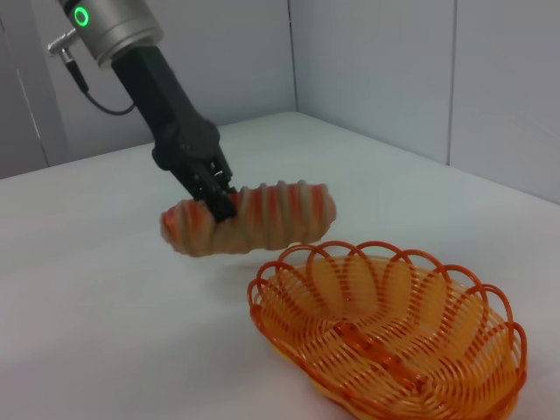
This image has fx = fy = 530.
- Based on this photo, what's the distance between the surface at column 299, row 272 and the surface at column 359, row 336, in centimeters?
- 6.8 centimeters.
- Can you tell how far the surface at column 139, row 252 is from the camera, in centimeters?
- 56.2 centimeters.
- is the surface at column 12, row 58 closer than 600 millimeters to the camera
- No.
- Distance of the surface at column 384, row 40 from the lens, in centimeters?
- 72.5 centimeters.
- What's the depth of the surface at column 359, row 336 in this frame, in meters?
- 0.385 meters.
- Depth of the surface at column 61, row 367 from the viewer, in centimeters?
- 40.3 centimeters.
